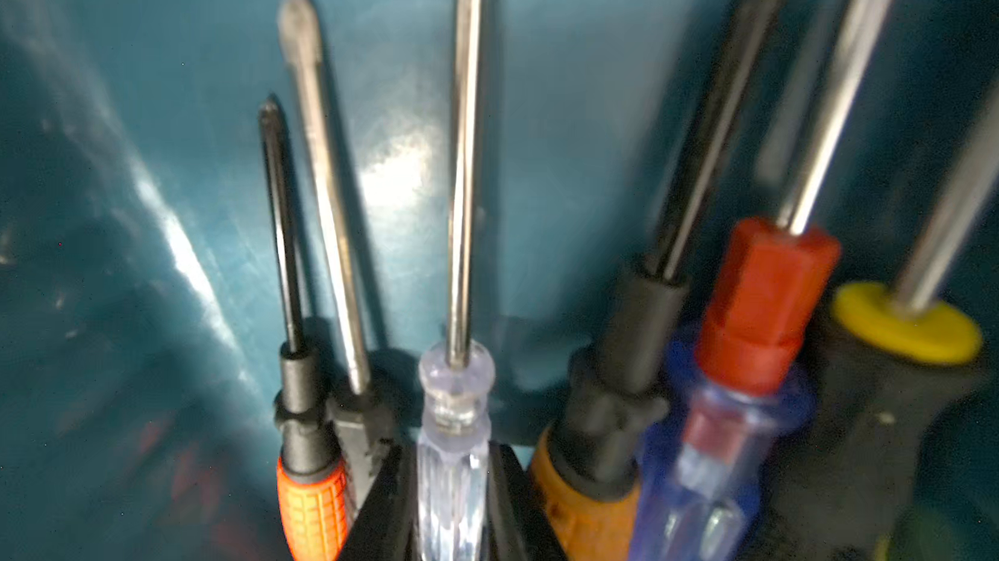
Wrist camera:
Query: whats the distance to the screwdriver @ (451, 481) from the gripper fingers
Result: around 0.4 cm
